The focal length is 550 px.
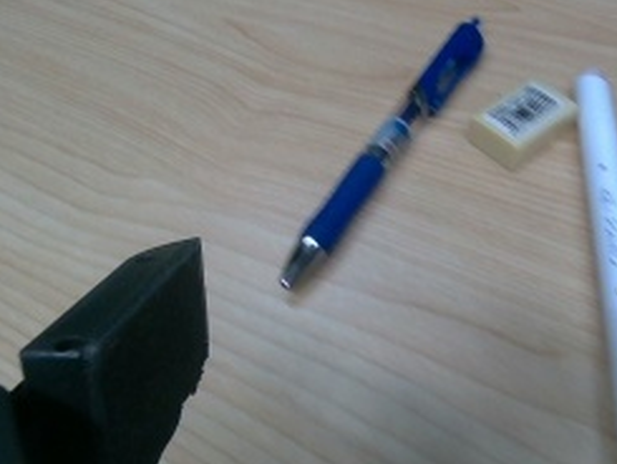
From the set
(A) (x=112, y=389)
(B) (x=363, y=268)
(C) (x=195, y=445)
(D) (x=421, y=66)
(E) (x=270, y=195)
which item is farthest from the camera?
(D) (x=421, y=66)

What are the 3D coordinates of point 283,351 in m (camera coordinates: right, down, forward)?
(-0.007, 0.035, 0.160)

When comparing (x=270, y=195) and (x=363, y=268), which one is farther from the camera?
(x=270, y=195)

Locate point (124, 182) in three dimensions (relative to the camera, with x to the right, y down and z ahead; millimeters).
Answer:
(-67, -18, 211)

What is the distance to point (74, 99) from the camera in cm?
24.6

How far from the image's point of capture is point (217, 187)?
203 mm

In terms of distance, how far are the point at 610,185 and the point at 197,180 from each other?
142 millimetres

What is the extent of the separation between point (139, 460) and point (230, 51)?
8.27 inches

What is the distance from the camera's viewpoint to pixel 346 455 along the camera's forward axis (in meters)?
0.140

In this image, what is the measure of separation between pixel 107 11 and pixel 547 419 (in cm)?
27.3

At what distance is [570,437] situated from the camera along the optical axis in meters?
0.133

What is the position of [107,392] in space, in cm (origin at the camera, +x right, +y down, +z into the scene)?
(-2.4, 1.9, 6.7)

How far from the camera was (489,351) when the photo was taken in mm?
150

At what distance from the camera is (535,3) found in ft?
0.804

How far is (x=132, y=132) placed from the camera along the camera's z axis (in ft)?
0.747

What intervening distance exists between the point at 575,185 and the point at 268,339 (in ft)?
0.377

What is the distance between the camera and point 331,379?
0.153 metres

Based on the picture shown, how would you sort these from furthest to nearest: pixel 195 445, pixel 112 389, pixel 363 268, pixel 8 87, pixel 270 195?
pixel 8 87 → pixel 270 195 → pixel 363 268 → pixel 195 445 → pixel 112 389

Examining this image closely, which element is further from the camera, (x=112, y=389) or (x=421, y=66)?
(x=421, y=66)

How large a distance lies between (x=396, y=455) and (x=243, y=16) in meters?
0.214

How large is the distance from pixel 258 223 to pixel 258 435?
72mm

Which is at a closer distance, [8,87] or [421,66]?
[421,66]

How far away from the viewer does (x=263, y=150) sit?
212 mm
